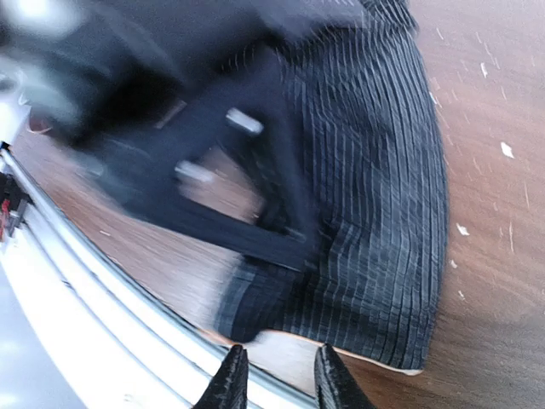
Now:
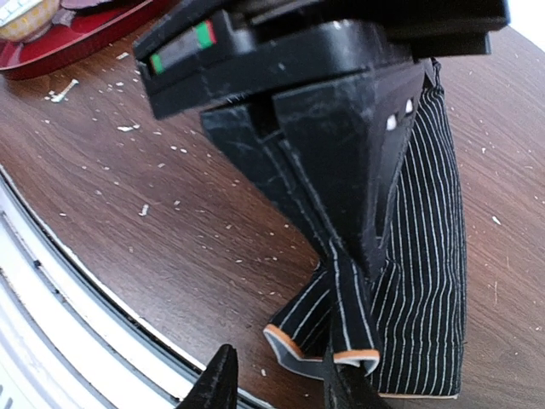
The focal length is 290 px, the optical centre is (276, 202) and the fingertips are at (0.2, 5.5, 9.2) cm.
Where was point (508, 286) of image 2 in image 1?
[530, 231]
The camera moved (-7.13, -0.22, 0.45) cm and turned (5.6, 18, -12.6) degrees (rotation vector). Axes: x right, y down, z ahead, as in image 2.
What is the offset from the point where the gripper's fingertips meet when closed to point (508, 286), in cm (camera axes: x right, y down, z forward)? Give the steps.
Match in image 1: (530, 231)
Lens distortion: too large to triangulate
Depth ≈ 15.6 cm
Right of the camera ≈ 16.8 cm
Down from the camera ≈ 6.1 cm
From the fingertips = (right, down, depth) − fingertips = (16.8, 6.1, 15.6) − (0.2, 5.5, 9.2) = (16.6, 0.6, 6.4) cm
Would the fingertips close on that exact spot? no
